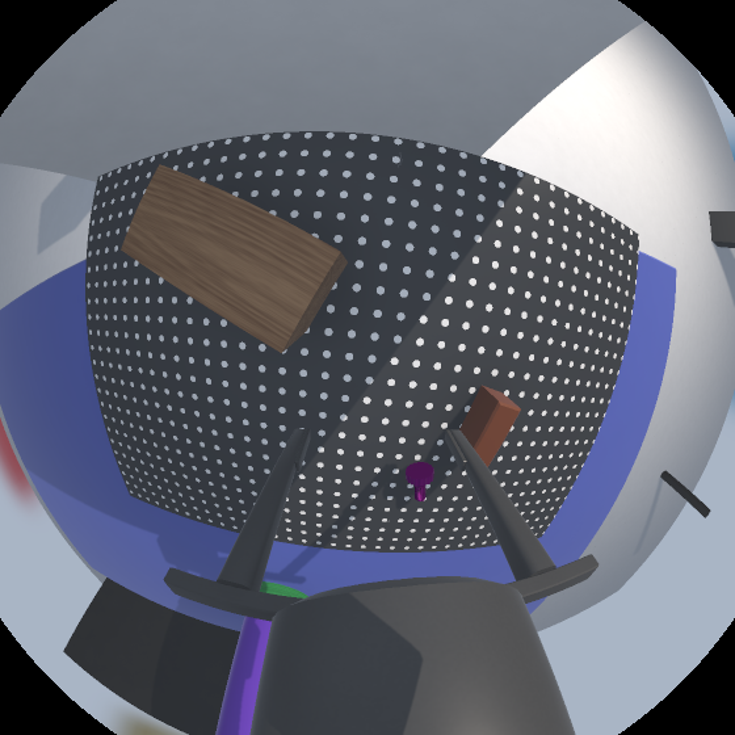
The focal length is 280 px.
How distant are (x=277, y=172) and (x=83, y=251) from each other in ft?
5.126

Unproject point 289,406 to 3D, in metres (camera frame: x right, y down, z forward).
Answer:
(-0.049, 0.024, 0.168)

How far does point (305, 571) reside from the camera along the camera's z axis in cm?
22.5

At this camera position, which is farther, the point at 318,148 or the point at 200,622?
the point at 200,622

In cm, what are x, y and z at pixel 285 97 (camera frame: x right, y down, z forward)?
(-15.0, -49.4, 31.8)

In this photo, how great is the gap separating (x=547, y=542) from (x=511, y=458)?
0.569 feet

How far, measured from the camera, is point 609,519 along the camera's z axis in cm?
136.3

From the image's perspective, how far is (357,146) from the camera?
4.82 inches

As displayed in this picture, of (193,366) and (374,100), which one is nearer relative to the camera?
(193,366)

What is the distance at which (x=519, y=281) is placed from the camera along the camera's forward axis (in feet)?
0.481

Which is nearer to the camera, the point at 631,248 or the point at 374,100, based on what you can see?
the point at 631,248

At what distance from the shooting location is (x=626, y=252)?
0.449ft

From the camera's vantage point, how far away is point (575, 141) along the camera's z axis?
2.190ft

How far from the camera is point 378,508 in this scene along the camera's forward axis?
0.640 ft

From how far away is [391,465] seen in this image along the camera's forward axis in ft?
0.598

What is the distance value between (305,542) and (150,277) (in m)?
0.245
